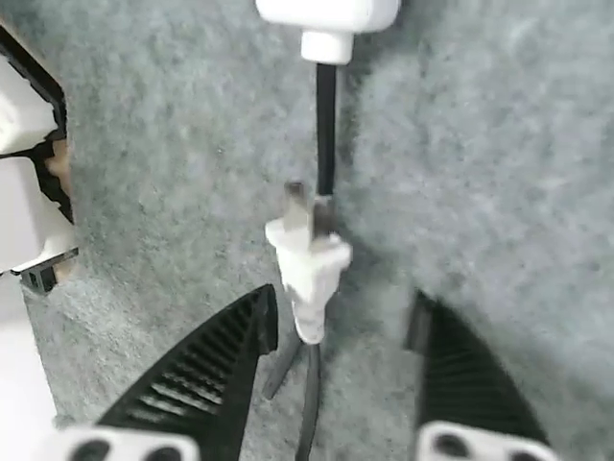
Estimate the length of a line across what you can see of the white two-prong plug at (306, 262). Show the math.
True span ~ 2.0 cm
Edges: (280, 271), (351, 248)
Span in the image = sqrt((351 - 280)**2 + (271 - 248)**2) = 75 px
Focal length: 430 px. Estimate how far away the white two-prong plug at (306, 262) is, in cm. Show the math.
Depth = focal length * true span / span in the image = 430 * 2.0 / 75 = 11.5 cm
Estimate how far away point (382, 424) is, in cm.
14.7
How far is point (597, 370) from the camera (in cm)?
10.4
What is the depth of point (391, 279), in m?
0.124
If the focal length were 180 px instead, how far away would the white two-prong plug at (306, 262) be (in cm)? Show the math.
Depth = focal length * true span / span in the image = 180 * 2.0 / 75 = 4.8 cm
